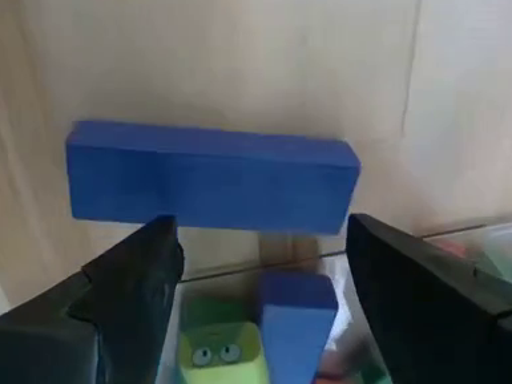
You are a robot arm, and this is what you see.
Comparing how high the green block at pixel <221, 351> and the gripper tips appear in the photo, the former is lower.
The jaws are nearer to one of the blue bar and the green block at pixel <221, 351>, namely the blue bar.
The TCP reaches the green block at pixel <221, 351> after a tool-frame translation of 1cm to the left, 5cm down and 1cm forward.
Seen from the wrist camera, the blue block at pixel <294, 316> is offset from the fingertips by 1cm to the right.
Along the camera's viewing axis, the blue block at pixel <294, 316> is 13cm out.
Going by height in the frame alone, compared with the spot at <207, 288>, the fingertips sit higher.
